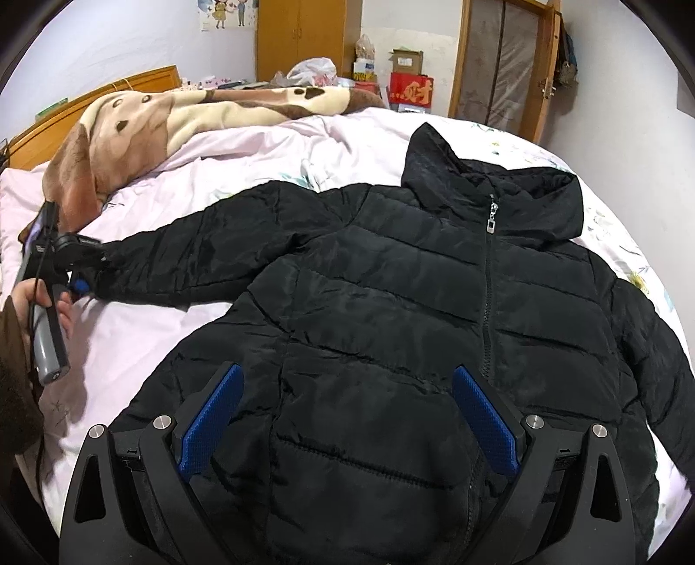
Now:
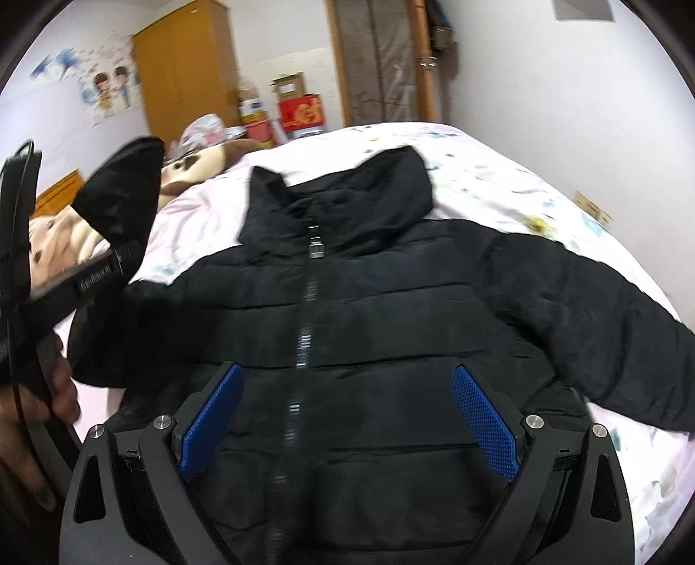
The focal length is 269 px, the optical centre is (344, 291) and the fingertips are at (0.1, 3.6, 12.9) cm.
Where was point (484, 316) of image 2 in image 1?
[608, 333]
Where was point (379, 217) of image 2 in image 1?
[545, 223]
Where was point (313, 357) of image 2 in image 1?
[492, 318]
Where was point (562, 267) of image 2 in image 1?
[651, 320]
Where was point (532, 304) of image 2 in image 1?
[637, 337]
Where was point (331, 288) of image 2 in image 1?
[508, 264]
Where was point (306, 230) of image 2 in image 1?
[486, 203]
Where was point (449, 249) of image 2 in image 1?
[588, 272]
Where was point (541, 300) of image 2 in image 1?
[641, 336]
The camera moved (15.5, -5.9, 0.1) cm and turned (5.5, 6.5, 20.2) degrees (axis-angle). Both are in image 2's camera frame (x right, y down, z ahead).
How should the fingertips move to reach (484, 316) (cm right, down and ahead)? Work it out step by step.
Same point in image 1: (608, 333)
Lens distortion: too large to triangulate
Depth ≈ 21.8 cm
Right of the camera ≈ 12.7 cm
Down from the camera ≈ 2.3 cm
Offset = (right, down, depth) - fingertips = (12.7, 2.3, 21.8) - (0.1, 3.6, 12.9) = (12.6, -1.3, 8.9) cm
Between the fingers? no
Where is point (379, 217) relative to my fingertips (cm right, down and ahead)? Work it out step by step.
Same point in image 1: (545, 223)
Lens distortion: too large to triangulate
Depth ≈ 33.5 cm
Right of the camera ≈ 4.6 cm
Down from the camera ≈ -9.4 cm
Offset = (right, down, depth) - fingertips = (4.6, -9.4, 33.5) - (0.1, 3.6, 12.9) = (4.5, -13.0, 20.6) cm
Between the fingers? no
